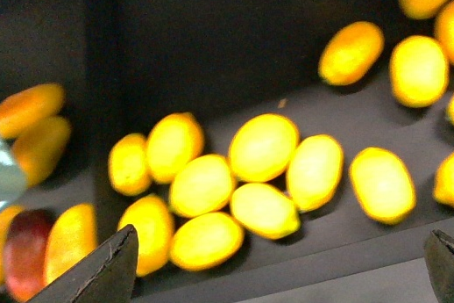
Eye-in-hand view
In the image, going from the mango at (71,241) to the lemons at (263,147), is the direction up or down? Answer: up
So in this shot, is the lemons at (263,147) right or left of the mango at (71,241)? Answer: right
